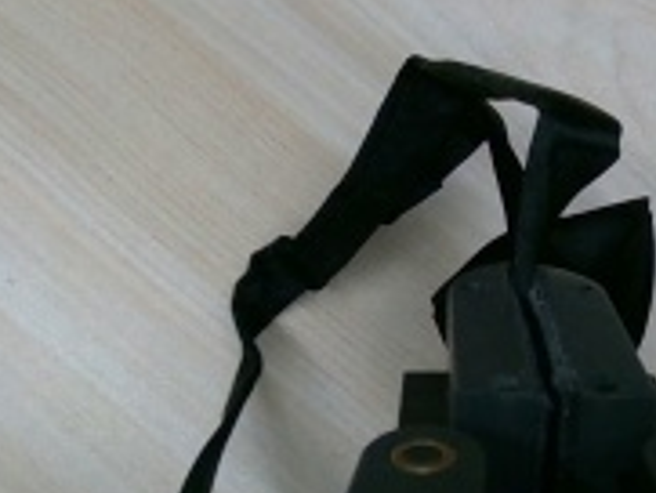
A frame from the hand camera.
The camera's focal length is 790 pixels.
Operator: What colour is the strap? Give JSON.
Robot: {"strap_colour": "black"}
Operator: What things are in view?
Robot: A fabric strap, dark gripper parts, a wood-grain surface
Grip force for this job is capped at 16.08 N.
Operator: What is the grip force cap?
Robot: The grip force is capped at 16.08 N.
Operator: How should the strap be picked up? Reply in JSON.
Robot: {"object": "strap", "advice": "Pinch a raised fold gently, then lift slowly so it doesn't snag."}
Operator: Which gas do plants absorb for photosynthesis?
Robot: Carbon dioxide
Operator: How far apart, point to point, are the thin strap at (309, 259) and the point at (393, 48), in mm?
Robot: 56mm
